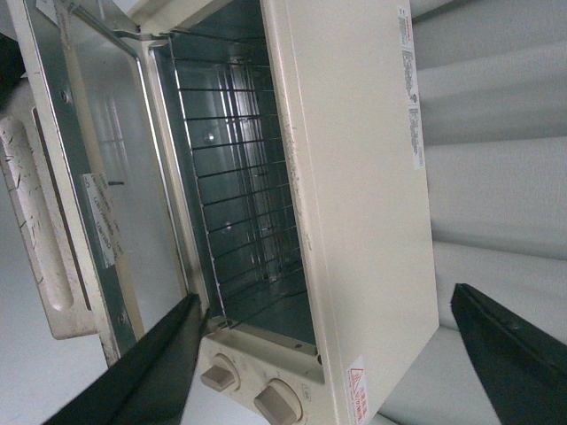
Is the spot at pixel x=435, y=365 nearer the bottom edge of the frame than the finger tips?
Yes

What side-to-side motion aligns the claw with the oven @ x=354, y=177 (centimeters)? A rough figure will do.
Right by 4 cm

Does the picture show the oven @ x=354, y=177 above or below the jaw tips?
Above

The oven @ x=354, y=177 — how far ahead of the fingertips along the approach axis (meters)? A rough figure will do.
0.16 m

